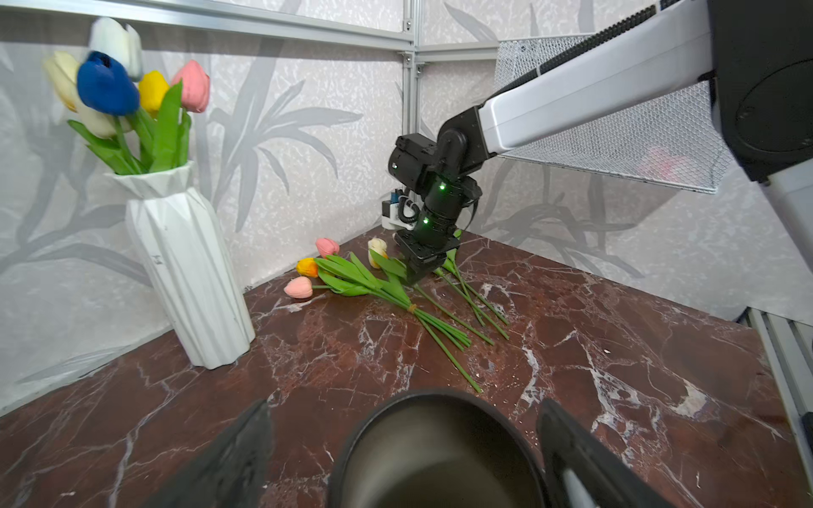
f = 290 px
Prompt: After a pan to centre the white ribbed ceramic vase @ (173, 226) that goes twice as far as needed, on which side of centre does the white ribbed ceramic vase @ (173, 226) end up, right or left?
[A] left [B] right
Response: B

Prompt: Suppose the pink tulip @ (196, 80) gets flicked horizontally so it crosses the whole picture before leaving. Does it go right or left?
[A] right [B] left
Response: A

